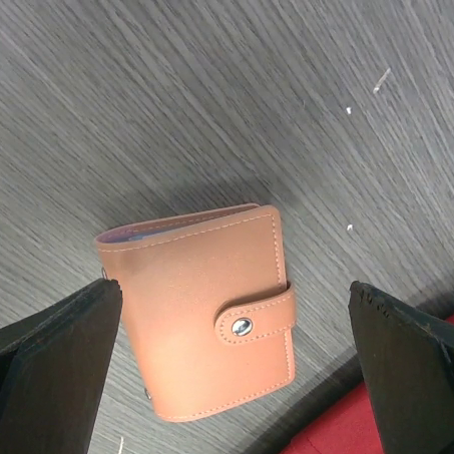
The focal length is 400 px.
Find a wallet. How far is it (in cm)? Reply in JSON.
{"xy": [209, 298], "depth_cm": 17.0}
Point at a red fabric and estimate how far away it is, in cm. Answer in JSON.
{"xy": [339, 448], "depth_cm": 22.2}
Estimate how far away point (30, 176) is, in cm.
15.6
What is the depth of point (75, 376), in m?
0.108
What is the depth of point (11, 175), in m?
0.155
